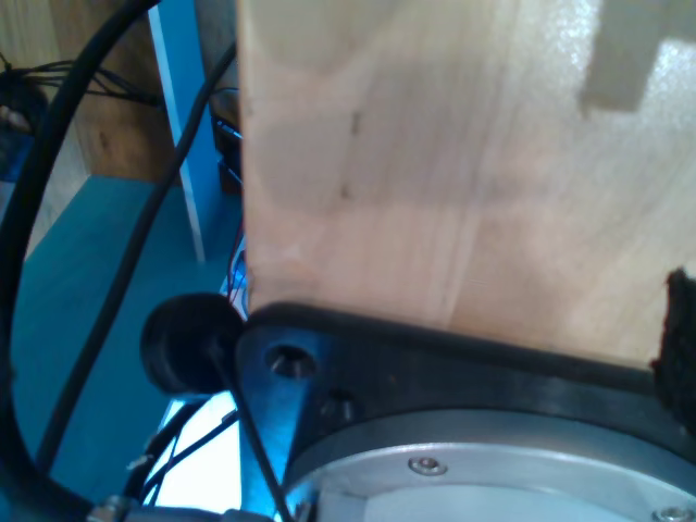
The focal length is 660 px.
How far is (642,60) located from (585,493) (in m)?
0.09

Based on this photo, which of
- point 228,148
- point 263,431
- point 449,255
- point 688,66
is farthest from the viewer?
point 228,148

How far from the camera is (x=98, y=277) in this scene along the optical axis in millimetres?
1274

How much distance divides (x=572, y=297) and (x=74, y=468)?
1040mm

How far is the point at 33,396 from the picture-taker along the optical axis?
1.10m

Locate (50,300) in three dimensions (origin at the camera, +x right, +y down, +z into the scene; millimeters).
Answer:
(-549, 66, 1243)

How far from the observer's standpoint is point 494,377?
0.14m

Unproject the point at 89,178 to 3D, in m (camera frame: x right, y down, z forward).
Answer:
(-0.569, -0.192, 1.484)

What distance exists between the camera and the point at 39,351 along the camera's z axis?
116.1 centimetres

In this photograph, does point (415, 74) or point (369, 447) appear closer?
point (415, 74)

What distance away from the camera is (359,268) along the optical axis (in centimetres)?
12.8

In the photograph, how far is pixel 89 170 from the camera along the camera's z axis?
147.0 cm

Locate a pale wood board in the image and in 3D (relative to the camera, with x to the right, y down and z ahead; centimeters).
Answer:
[457, 164], at (1.8, -1.6, 10.8)

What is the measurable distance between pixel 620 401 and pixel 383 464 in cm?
5.2

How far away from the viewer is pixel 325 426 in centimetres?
15.5

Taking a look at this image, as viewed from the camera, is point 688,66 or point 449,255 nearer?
point 688,66

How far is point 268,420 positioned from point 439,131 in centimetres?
8.8

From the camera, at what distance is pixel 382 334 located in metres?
0.14
